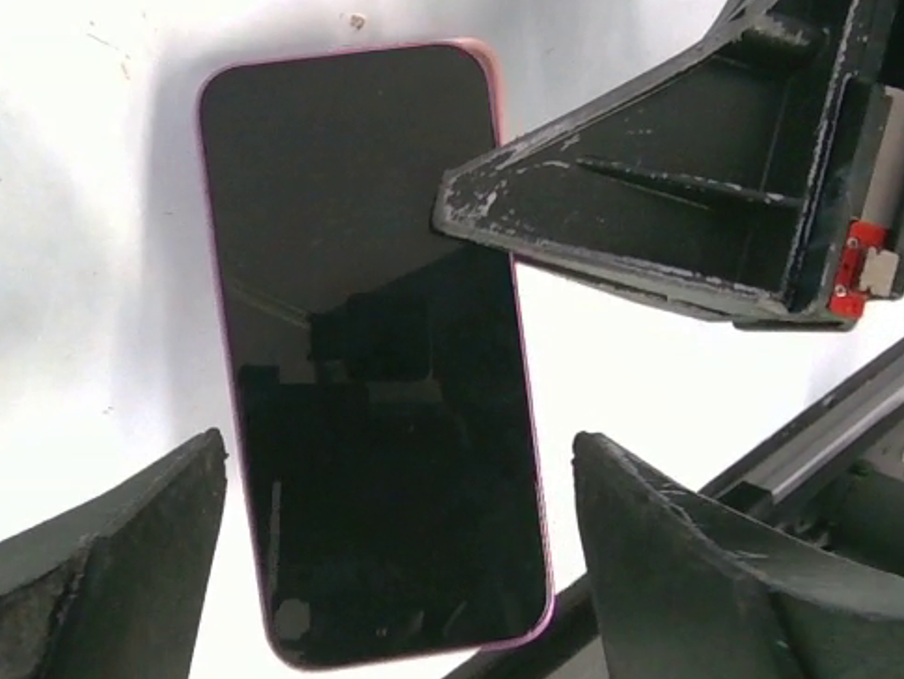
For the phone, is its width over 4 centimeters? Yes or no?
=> Yes.
